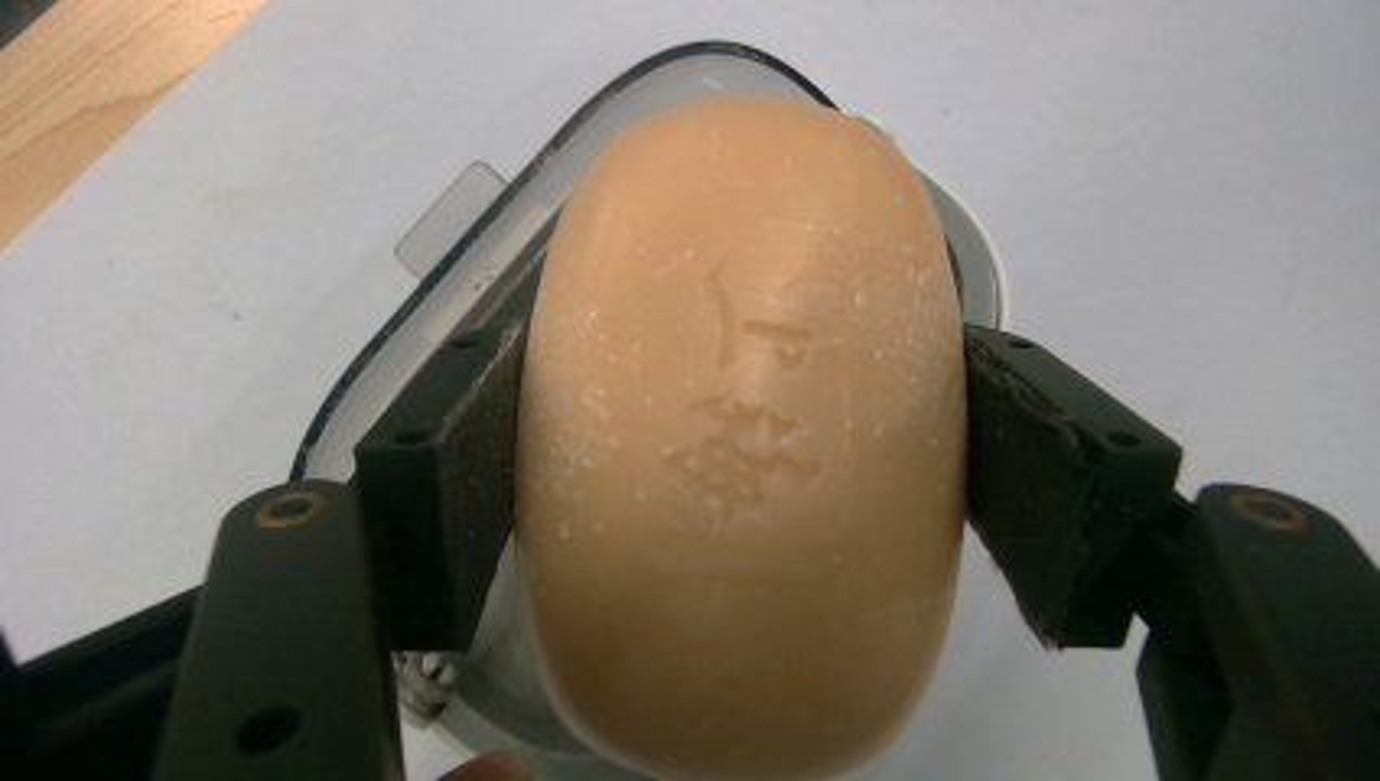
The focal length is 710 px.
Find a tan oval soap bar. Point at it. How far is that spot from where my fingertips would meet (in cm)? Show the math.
Where the fingertips would meet: pixel (721, 360), depth ≈ 10.8 cm
Tan oval soap bar: pixel (743, 424), depth ≈ 7.5 cm
Forward = object depth − fingertip depth = 7.5 − 10.8 = -3.3 cm
Right of the fingertips ≈ 0.1 cm
Down from the fingertips ≈ 0.8 cm
Straight-line distance = √(forward² + right² + down²) = √((-3.3)² + 0.1² + 0.8²) = 3.4 cm
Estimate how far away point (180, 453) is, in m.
0.17
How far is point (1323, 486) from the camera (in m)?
0.17
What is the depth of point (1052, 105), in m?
0.18
